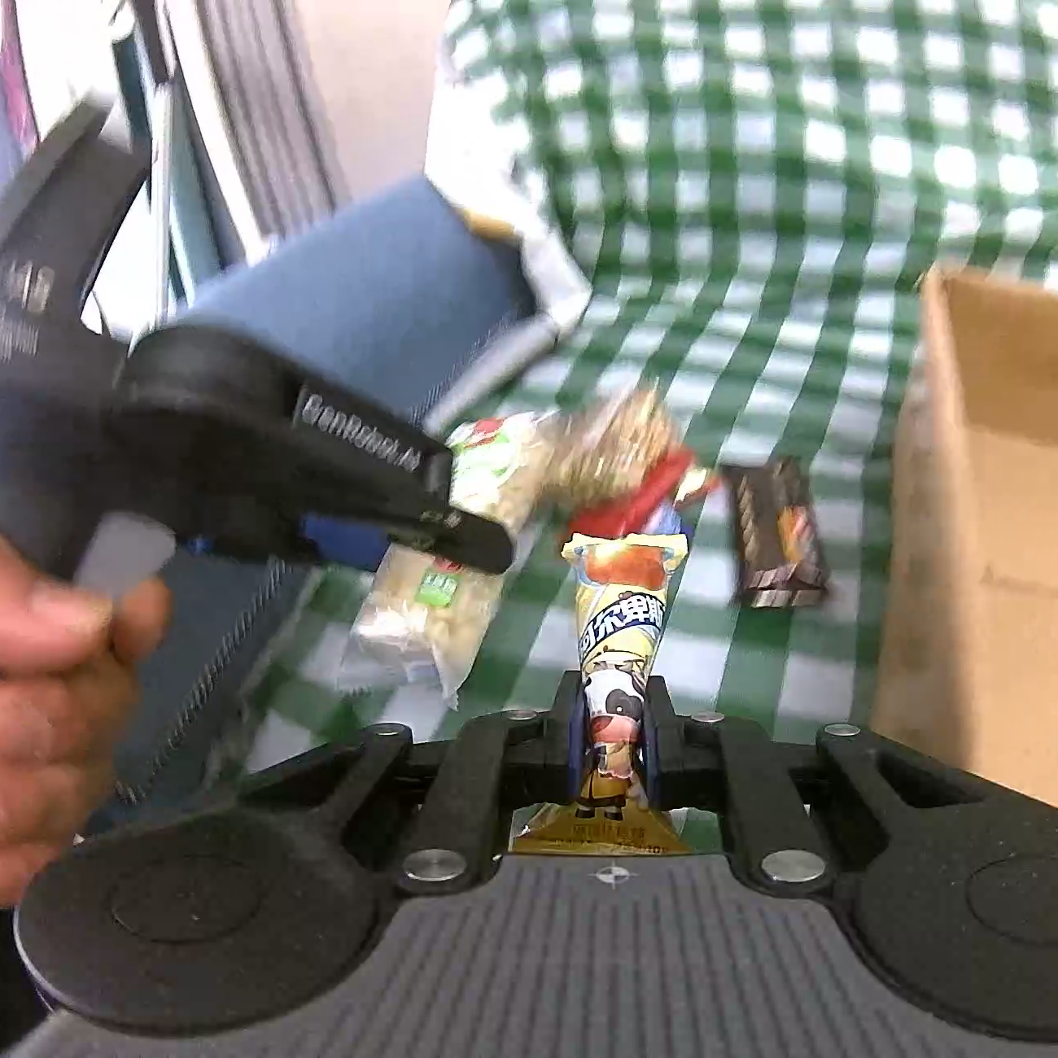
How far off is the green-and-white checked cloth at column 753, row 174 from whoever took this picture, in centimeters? 45.5
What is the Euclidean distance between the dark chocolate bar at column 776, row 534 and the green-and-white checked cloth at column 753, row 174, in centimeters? 34.8
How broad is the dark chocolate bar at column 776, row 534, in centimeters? 4.7
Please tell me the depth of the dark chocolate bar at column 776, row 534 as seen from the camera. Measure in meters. 0.325
